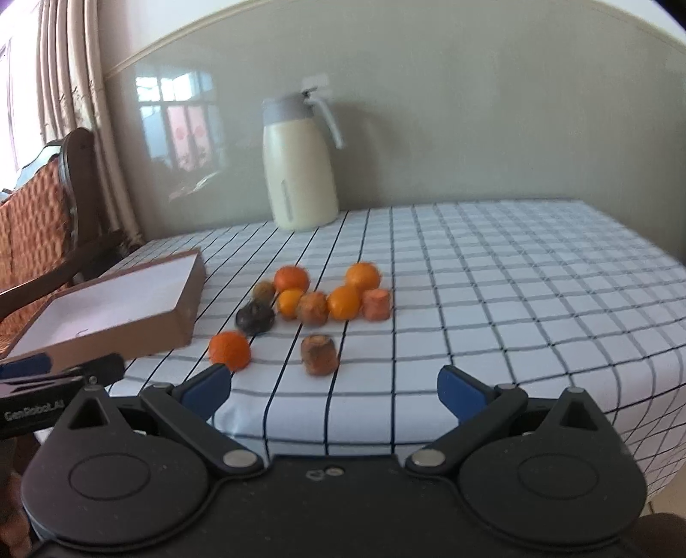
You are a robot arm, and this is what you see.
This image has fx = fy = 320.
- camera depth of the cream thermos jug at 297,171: 56.2 centimetres
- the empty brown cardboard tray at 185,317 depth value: 32.9 centimetres
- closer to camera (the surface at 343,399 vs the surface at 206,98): the surface at 343,399
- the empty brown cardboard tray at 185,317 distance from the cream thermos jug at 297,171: 35.6 centimetres
